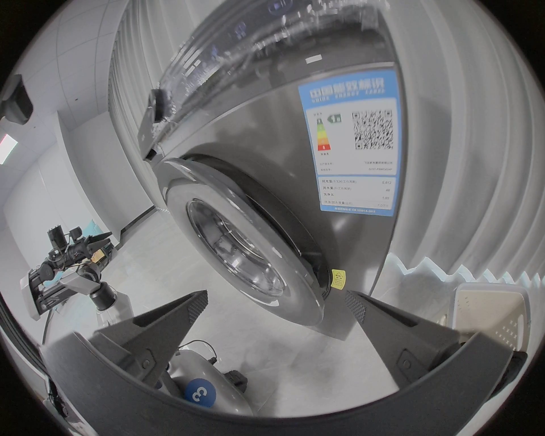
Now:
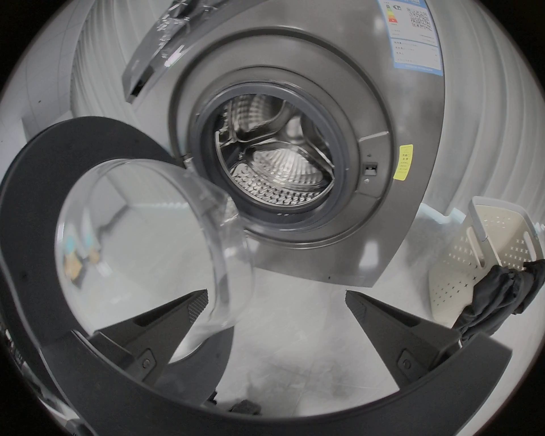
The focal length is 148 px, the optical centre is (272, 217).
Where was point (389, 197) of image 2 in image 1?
[333, 294]
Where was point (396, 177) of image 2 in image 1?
[333, 286]
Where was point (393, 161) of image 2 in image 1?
[331, 275]
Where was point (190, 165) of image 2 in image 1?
[192, 226]
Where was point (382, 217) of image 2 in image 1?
[331, 304]
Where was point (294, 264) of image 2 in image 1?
hidden
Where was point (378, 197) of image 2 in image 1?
[324, 291]
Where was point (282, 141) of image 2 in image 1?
hidden
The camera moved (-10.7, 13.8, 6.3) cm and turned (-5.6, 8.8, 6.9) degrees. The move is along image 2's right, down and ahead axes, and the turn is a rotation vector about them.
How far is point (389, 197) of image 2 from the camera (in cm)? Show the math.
Same point in image 1: (333, 294)
Lens distortion: too large to triangulate
Estimated depth ≈ 20.5 cm
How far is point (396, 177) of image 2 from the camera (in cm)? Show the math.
Same point in image 1: (333, 286)
Lens distortion: too large to triangulate
Estimated depth ≈ 17.9 cm
